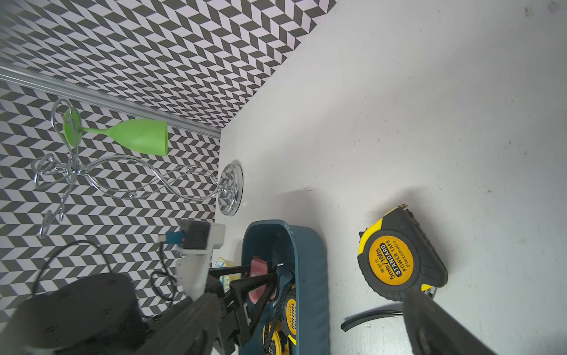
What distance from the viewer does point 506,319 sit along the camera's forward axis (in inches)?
5.83

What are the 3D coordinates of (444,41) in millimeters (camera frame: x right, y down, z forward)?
(153, -135, 201)

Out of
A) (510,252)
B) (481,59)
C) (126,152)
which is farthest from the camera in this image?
(126,152)

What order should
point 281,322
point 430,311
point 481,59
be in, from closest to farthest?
point 430,311 → point 481,59 → point 281,322

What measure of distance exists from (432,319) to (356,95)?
0.261 m

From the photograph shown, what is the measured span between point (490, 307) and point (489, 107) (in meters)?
0.153

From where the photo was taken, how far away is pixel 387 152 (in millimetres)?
232

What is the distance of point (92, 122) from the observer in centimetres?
54.4

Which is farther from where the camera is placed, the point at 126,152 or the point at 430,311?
the point at 126,152

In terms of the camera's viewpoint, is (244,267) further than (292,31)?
No

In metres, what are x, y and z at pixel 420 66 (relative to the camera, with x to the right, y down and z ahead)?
(0.138, -0.119, 0.215)

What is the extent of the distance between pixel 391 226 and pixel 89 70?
0.725 metres

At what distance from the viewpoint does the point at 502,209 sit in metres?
0.156

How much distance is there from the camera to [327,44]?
339 mm

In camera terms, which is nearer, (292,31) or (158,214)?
(292,31)

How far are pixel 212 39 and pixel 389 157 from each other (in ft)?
1.352

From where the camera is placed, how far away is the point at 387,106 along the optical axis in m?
0.239

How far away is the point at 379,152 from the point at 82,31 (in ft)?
1.959

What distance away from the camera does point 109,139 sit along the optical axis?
1.824ft

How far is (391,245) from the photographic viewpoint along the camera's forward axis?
7.21 inches

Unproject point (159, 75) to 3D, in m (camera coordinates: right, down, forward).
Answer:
(-0.337, -0.254, 0.499)

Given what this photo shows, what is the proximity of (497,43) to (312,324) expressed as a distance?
32.1 cm

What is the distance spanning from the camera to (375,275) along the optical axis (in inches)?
7.50
